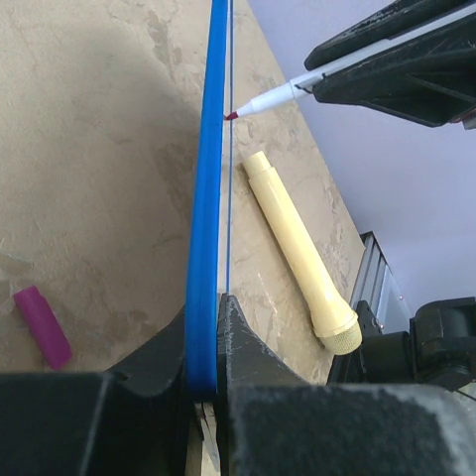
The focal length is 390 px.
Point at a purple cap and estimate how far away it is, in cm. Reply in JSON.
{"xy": [37, 312], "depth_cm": 18.7}
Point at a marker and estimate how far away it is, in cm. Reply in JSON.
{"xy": [297, 88], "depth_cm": 18.0}
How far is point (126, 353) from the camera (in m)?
0.229
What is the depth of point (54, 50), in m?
0.254
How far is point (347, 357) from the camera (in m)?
0.454
